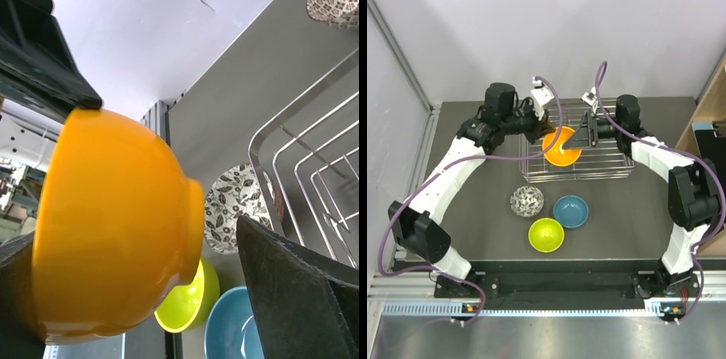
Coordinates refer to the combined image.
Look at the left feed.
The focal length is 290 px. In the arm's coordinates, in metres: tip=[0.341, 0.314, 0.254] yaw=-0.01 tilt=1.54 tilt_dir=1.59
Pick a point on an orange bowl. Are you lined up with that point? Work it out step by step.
Orange bowl: at (108, 254)
Going straight down, the gripper lands at: (357, 301)
Offset right in the image ≈ 0.022 m (as if seen from straight overhead; perspective puts the point's pixel left of the landing spot)
Offset up in the image ≈ -0.035 m (as if seen from straight overhead; perspective puts the point's pixel above the landing spot)
Image right, in the arm's axes = (cos(yaw), sin(yaw)) = (cos(-0.01), sin(-0.01)) = (1.000, -0.010)
Image up, in the arm's axes = (-sin(yaw), cos(yaw)) = (0.010, 1.000)
Move = offset right × image right + offset up × image up = 0.022 × (1.000, -0.010) + (-0.035) × (0.010, 1.000) = (0.022, -0.035) m
Goal = tip + move = (0.341, 0.314) + (0.022, -0.035) = (0.363, 0.279) m
Distance to move = √(0.022² + (-0.035)²) = 0.041 m
Lined up (within 0.02 m)? 0.041 ≥ 0.02, so no
